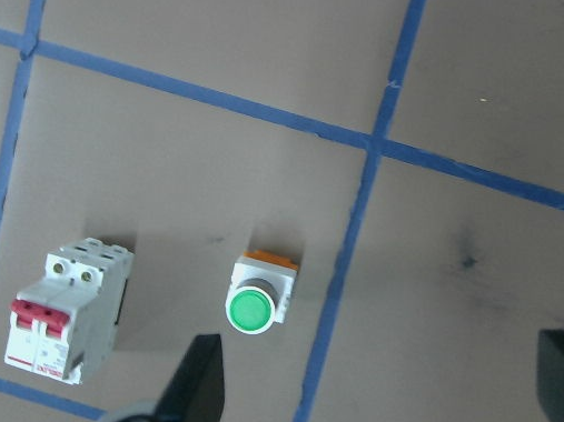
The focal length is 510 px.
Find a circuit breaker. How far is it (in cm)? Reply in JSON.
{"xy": [62, 309], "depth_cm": 28.2}
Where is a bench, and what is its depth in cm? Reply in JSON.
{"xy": [511, 23], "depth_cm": 32.1}
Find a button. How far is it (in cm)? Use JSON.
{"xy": [259, 297], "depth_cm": 28.5}
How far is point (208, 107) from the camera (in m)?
0.335
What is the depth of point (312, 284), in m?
0.344
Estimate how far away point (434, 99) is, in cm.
32.8
